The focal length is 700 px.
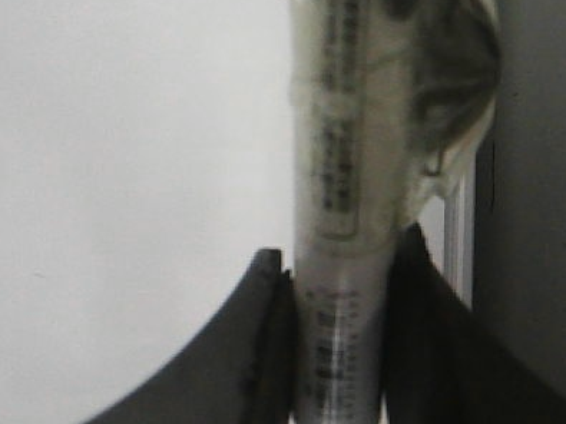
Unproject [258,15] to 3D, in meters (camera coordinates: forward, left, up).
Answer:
(0.300, 0.011, 0.085)

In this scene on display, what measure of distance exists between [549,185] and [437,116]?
3.093 feet

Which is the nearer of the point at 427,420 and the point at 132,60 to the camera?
the point at 427,420

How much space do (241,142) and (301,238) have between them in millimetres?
205

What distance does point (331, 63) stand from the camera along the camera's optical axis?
0.269 ft

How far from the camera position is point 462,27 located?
4.46 inches

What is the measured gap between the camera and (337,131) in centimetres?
8.8

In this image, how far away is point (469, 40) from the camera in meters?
0.115

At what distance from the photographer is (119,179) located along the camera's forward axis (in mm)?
286

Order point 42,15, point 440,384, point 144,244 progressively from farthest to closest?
point 144,244 → point 42,15 → point 440,384

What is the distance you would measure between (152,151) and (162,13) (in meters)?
0.056

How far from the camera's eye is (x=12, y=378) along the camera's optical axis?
0.912 ft

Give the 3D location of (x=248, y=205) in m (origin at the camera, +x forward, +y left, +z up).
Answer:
(0.308, 0.015, 0.003)

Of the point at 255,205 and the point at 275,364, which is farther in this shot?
the point at 255,205

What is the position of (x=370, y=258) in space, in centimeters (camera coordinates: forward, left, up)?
(10.0, -1.2, -0.7)

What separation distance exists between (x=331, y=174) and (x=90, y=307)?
8.45 inches

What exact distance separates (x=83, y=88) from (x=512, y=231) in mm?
848

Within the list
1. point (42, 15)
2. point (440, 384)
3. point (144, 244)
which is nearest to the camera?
point (440, 384)

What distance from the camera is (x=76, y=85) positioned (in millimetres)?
276

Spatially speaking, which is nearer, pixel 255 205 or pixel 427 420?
pixel 427 420

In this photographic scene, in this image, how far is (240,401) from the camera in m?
0.075

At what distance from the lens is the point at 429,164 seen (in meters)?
0.116
